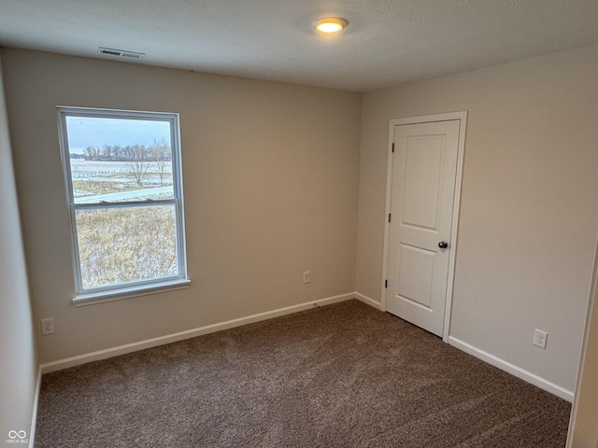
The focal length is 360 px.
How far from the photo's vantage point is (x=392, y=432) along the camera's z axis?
2123 millimetres

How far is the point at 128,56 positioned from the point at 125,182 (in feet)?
3.10

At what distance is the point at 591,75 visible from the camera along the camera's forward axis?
218 centimetres

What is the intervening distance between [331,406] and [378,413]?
0.31 meters

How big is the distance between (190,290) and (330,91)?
2.38 meters

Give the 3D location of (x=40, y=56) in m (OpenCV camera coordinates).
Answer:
(-1.75, -1.14, 2.43)

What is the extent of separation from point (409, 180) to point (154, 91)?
2.37 metres

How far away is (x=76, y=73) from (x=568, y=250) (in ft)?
11.8

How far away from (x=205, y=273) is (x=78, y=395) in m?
1.27

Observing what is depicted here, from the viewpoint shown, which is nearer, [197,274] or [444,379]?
[444,379]

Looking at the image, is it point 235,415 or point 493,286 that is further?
point 493,286

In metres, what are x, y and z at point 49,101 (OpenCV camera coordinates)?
(-1.73, -0.85, 2.50)

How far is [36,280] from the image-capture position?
260 cm

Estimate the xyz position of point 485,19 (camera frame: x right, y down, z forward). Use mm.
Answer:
(940, -1034, 1812)

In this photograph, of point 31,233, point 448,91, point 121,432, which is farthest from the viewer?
point 448,91

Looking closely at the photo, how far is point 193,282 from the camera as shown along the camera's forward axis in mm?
3225

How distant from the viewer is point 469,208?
9.66 feet

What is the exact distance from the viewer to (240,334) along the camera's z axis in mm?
3342

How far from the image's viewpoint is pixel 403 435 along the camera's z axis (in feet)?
6.89

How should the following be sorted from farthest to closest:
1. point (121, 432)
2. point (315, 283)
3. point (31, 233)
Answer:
point (315, 283)
point (31, 233)
point (121, 432)

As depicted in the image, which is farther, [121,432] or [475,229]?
[475,229]

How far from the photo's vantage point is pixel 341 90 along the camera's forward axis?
3.71 meters

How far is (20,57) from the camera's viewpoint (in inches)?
93.4
